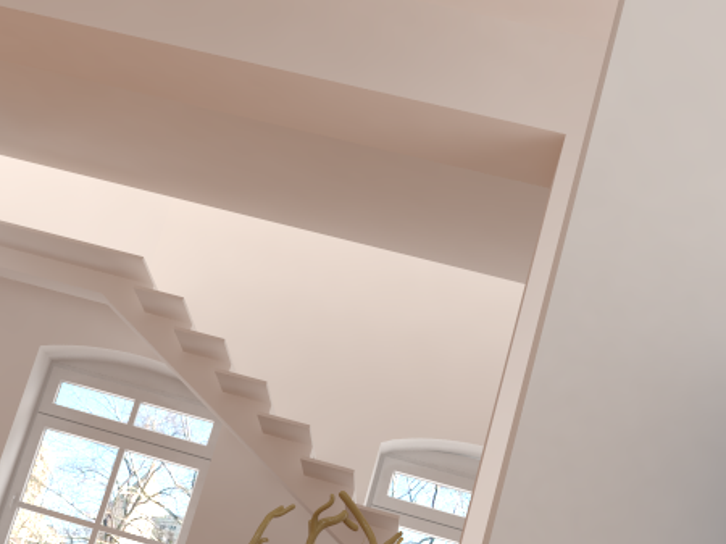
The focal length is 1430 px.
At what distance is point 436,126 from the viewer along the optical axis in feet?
18.0

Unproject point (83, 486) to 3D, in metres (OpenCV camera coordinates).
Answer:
(-2.18, 1.67, 10.96)

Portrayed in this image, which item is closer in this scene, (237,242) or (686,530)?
(686,530)

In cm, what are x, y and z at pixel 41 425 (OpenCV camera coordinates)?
(-213, 101, 931)

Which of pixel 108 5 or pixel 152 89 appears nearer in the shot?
pixel 108 5

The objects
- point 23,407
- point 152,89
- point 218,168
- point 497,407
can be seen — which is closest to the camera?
point 497,407

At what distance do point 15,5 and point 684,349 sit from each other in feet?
12.3

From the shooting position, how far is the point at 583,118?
17.4ft

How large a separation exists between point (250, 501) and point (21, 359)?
1.77 meters

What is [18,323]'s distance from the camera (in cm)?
921

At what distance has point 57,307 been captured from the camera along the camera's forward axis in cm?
924

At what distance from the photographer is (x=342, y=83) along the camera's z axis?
5364mm

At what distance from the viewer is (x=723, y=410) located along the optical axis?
2.42 m

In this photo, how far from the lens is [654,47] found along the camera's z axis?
2.65 metres

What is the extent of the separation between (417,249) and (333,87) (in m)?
2.60

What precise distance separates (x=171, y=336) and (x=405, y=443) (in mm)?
1673

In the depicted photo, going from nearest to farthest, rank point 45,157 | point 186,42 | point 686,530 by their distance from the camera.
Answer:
point 686,530 → point 186,42 → point 45,157

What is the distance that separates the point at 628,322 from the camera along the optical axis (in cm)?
248

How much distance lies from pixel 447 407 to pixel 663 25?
6.46 metres

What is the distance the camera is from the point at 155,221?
9441 mm

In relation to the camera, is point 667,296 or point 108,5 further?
point 108,5

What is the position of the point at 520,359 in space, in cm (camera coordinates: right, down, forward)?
(54, 30, 500)

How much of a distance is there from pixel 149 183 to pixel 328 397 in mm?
1897
